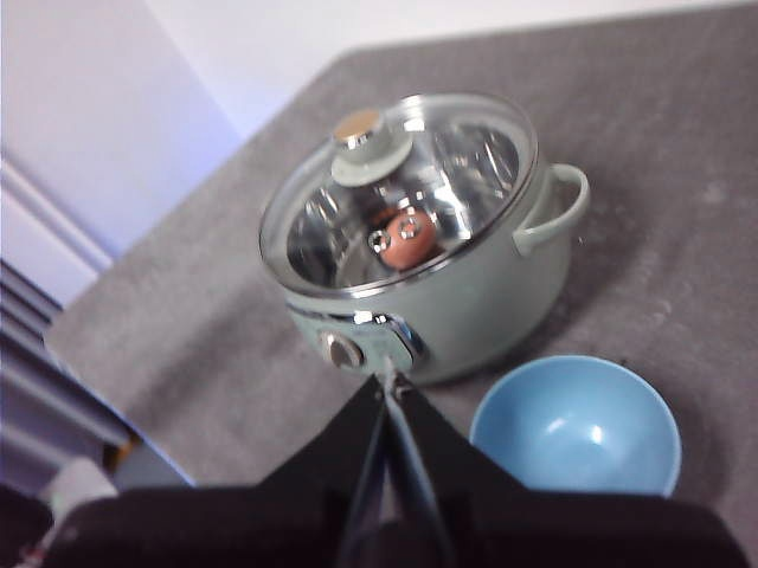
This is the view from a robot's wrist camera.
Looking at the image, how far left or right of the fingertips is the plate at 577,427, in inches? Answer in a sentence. The horizontal offset in the image from the tool tip to the plate at 577,427 is 5.0 inches to the right.
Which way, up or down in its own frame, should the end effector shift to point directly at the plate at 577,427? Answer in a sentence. For pointing at the plate at 577,427, the required vertical shift in the gripper's frame is down.
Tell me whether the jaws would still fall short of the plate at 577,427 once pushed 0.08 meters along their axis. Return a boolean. true
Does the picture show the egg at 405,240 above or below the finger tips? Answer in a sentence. The egg at 405,240 appears above the finger tips in the picture.
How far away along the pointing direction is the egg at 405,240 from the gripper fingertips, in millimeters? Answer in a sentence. The fingertips would draw even with the egg at 405,240 after a forward move of 330 millimeters.
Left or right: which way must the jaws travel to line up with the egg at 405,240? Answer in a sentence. Measured against the claw, the egg at 405,240 lies right.
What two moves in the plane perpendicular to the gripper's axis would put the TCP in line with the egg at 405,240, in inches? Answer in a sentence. The alignment correction needed for the egg at 405,240 in the gripper's own frame is 0.6 inches to the right and 2.4 inches down.
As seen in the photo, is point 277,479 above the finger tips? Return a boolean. False.
